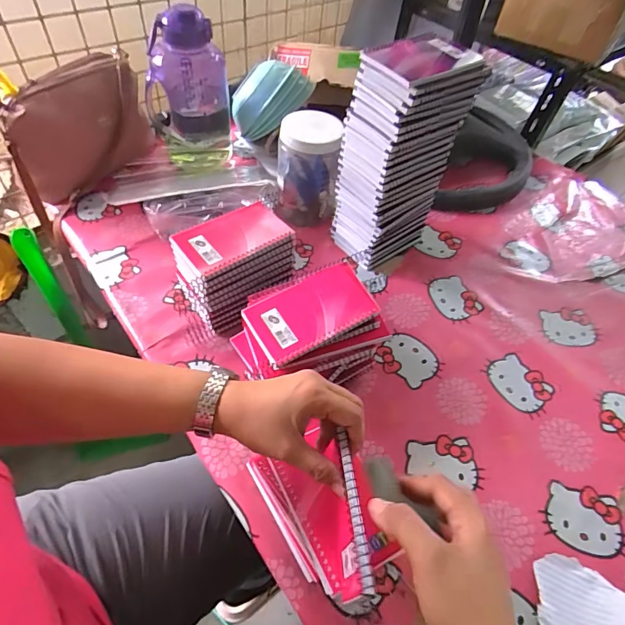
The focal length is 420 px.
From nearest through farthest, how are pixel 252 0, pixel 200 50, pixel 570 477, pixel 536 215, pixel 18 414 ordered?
pixel 18 414
pixel 570 477
pixel 200 50
pixel 536 215
pixel 252 0

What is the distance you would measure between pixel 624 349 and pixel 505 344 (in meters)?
0.18

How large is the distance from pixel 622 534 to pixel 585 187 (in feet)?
2.17

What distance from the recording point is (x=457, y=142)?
82.7 cm

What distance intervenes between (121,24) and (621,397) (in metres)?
0.97

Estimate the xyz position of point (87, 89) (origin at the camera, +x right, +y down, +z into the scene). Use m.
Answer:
(-0.353, -0.350, 0.654)

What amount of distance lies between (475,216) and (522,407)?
1.233ft

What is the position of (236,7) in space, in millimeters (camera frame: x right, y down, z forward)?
(-153, -618, 843)

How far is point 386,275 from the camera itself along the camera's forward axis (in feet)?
2.18

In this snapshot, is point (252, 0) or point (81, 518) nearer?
point (81, 518)

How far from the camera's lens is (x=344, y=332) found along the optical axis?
1.491 feet

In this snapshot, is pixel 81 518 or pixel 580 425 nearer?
pixel 81 518

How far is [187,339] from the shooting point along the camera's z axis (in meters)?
0.54

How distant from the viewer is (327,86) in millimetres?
848

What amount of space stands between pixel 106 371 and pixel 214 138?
0.65 meters

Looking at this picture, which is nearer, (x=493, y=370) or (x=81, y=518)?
(x=81, y=518)

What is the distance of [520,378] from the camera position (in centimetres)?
55.7

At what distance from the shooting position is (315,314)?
0.46m

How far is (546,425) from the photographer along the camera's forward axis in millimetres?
518

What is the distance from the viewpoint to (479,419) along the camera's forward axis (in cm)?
51.8

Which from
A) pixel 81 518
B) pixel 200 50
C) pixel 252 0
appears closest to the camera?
pixel 81 518

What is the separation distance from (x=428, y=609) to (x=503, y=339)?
1.368ft

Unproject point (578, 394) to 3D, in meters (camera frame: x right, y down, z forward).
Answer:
(0.348, 0.108, 0.547)
